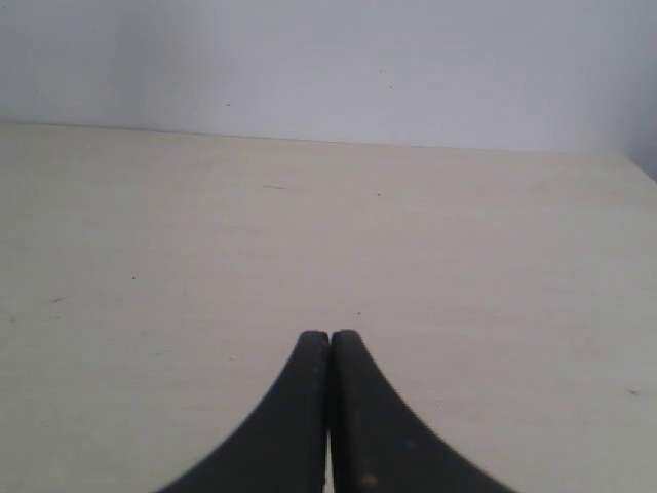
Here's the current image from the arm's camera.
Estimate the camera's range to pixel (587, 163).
67.6 centimeters
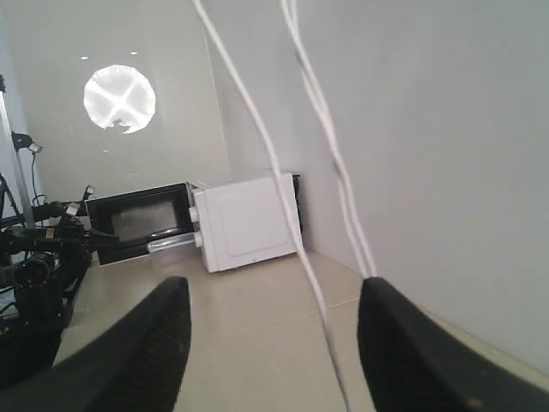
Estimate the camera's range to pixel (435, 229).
75.4 centimeters
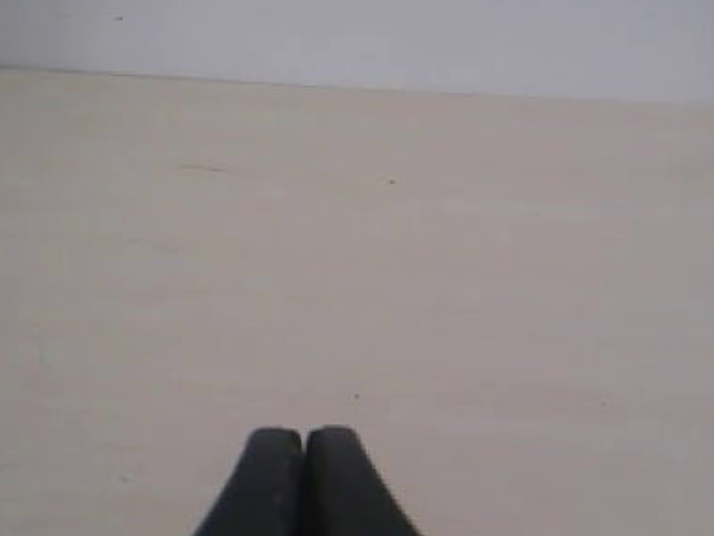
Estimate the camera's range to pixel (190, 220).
52.2 centimeters
